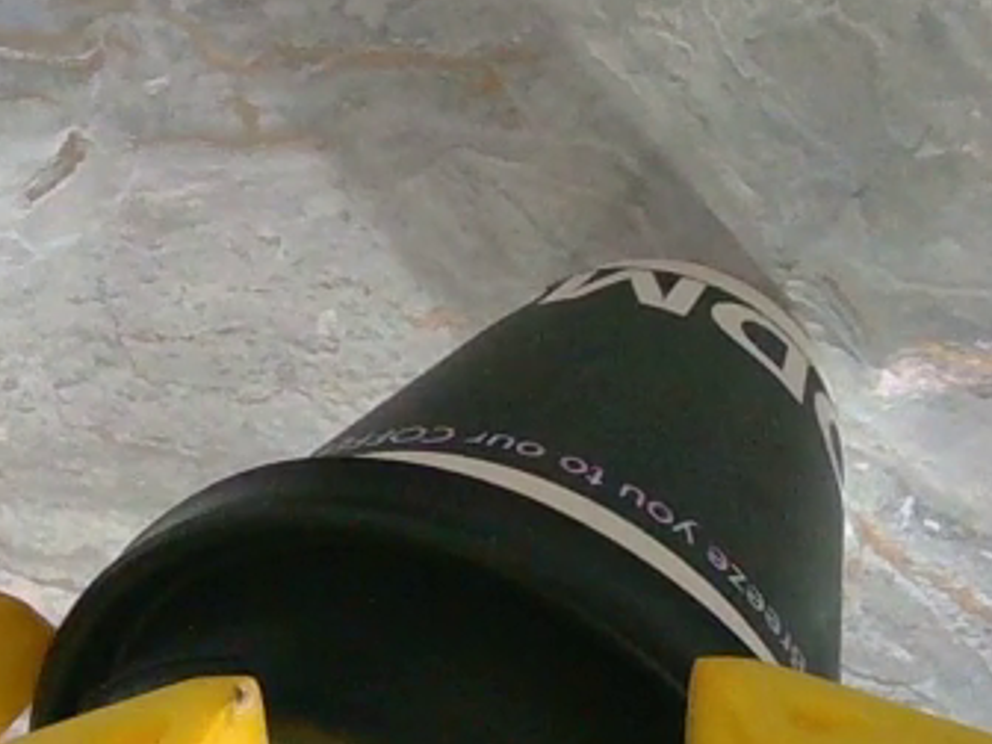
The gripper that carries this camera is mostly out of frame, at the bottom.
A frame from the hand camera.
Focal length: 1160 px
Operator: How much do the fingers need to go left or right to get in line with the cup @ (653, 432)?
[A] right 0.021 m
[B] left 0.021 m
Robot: [A]
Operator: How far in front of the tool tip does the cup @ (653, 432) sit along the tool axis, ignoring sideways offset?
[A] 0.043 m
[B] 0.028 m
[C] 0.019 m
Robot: [A]
